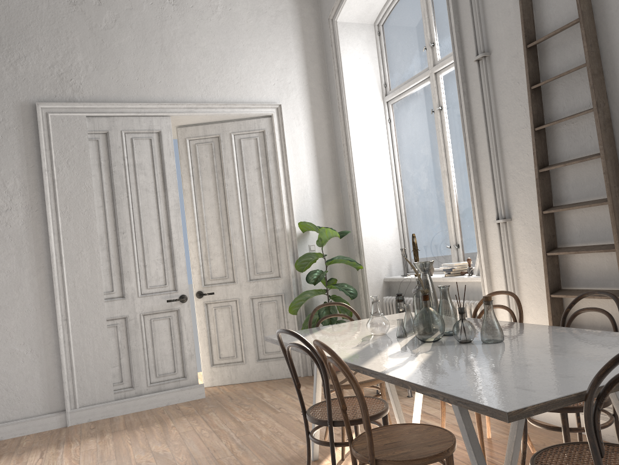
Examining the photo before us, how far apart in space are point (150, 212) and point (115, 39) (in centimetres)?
171

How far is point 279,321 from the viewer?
5740mm

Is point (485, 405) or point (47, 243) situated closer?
point (485, 405)

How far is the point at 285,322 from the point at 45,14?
12.4 ft

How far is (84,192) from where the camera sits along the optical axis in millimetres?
5008

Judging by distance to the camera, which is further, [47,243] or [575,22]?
[47,243]

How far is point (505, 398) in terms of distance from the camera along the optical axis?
1.60 metres

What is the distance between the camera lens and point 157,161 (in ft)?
17.5

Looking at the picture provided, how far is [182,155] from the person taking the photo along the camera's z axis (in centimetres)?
579

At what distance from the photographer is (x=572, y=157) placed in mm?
3178

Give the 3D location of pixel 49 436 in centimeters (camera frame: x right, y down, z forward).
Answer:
(-221, 168, 454)

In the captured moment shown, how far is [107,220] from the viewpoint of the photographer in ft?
16.7

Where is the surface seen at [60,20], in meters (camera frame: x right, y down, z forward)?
(-2.34, -2.04, 5.04)

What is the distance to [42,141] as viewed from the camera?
4.87 m

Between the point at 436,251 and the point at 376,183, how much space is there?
3.29 feet

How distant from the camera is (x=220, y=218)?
5773 millimetres

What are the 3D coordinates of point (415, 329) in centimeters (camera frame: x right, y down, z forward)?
(52, 45, 262)

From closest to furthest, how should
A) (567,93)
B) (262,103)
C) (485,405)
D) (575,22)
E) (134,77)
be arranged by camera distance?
(485,405), (575,22), (567,93), (134,77), (262,103)

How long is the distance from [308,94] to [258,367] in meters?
3.03

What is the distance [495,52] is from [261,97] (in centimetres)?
276

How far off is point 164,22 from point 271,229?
2364 millimetres

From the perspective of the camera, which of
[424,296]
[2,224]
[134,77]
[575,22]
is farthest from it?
[134,77]

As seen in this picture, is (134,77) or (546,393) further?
(134,77)
